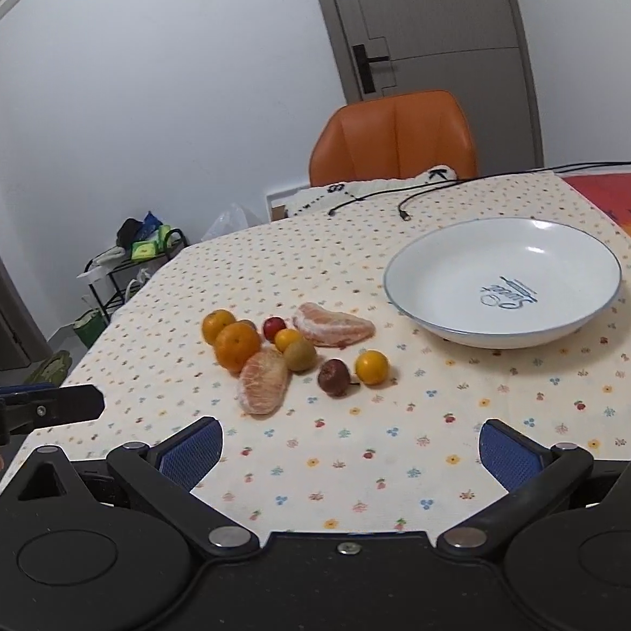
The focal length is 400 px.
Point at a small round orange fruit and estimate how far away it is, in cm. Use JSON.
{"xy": [213, 322], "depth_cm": 38.0}
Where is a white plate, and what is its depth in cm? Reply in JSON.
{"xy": [503, 281], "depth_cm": 36.0}
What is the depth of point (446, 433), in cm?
24.3
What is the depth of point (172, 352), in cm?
41.3
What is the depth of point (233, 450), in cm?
27.5
